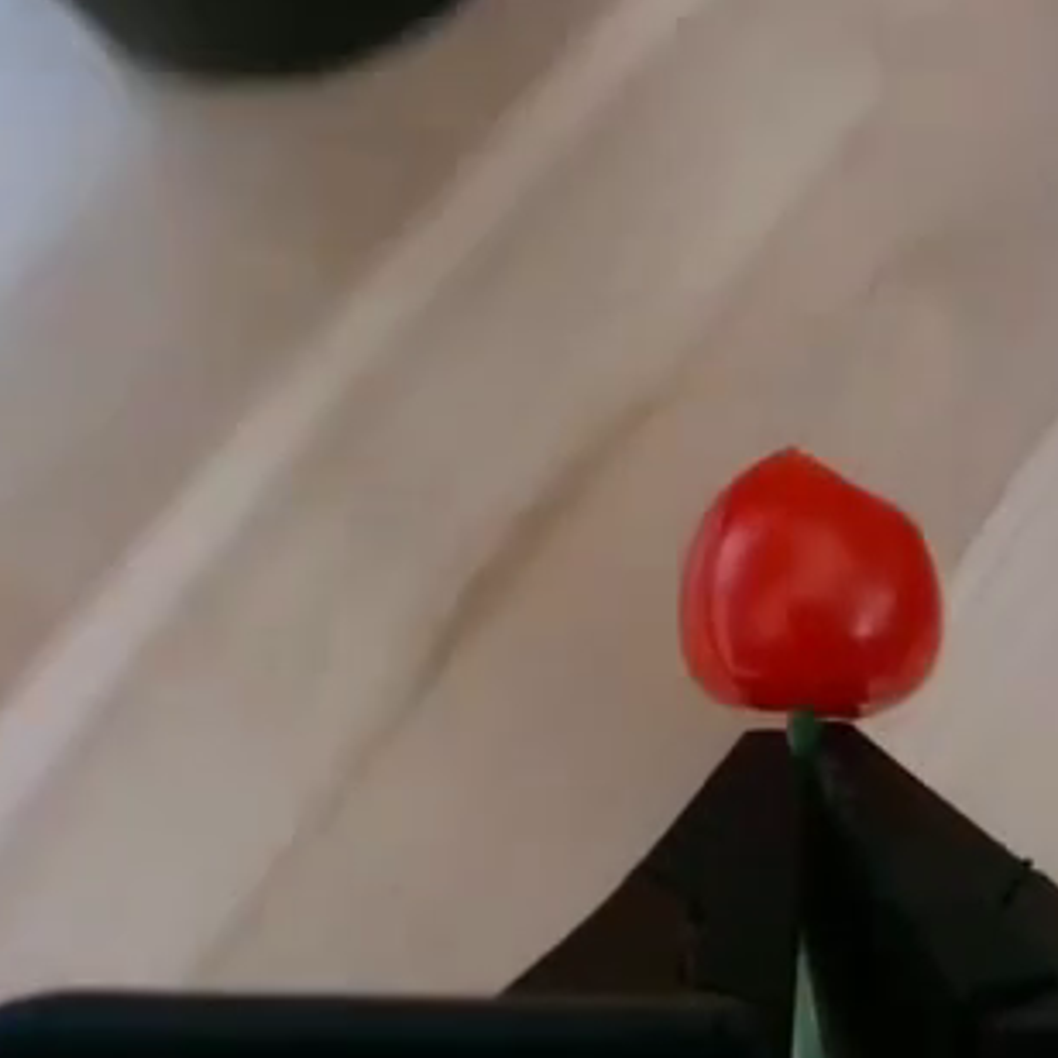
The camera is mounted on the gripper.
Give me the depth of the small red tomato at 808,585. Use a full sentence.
The camera sees the small red tomato at 808,585 at a depth of 10 centimetres.
